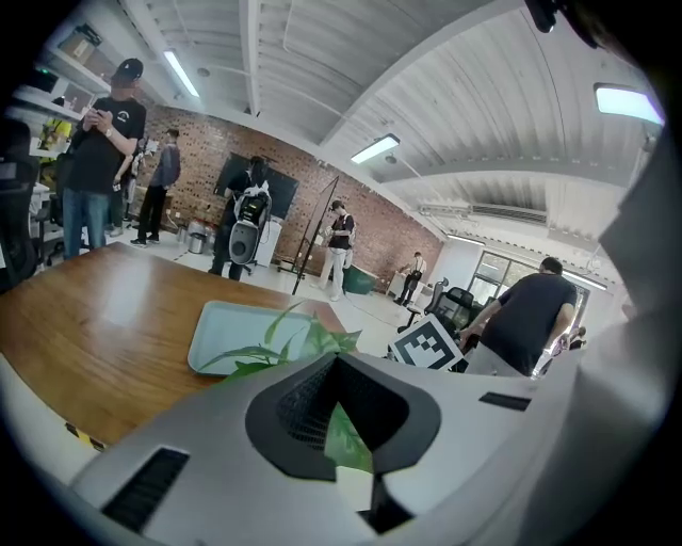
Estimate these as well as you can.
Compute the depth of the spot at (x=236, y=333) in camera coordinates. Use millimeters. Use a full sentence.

In this image, the depth of the spot at (x=236, y=333) is roughly 356 millimeters.

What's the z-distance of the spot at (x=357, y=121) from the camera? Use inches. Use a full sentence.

The distance from the camera to the spot at (x=357, y=121) is 79.8 inches.

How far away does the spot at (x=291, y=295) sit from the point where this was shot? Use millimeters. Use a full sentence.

The spot at (x=291, y=295) sits 698 millimeters from the camera.

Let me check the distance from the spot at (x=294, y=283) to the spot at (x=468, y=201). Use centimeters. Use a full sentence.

Between the spot at (x=294, y=283) and the spot at (x=468, y=201), the distance is 405.9 centimeters.

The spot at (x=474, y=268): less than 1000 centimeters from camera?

yes

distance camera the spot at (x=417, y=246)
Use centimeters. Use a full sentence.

The spot at (x=417, y=246) has a depth from the camera of 494.9 centimeters.

